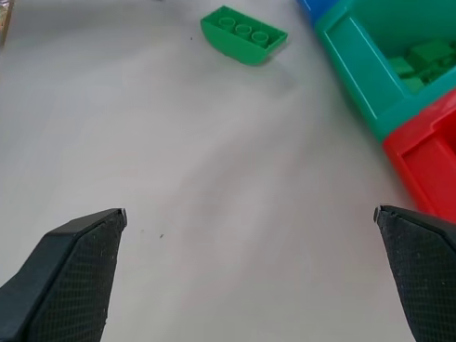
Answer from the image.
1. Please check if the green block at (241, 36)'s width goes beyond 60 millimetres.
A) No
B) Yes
A)
